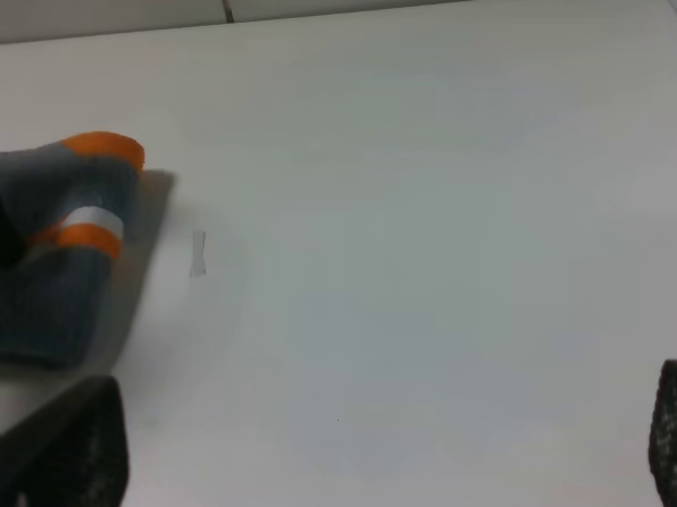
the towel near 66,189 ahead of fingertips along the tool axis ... 13.3 in
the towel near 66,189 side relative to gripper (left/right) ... Left
